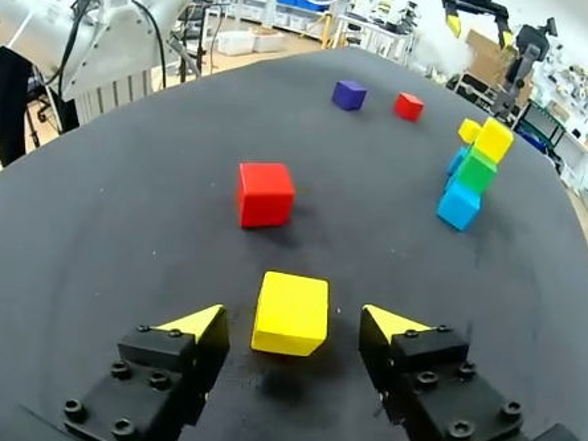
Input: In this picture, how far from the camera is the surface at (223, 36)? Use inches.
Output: approx. 110.4 in
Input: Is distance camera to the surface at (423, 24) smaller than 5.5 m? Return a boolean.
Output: true
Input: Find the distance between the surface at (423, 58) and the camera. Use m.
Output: approx. 3.387 m
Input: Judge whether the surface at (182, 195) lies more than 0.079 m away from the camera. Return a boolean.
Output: true
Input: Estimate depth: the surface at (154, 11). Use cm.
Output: approx. 43.2 cm
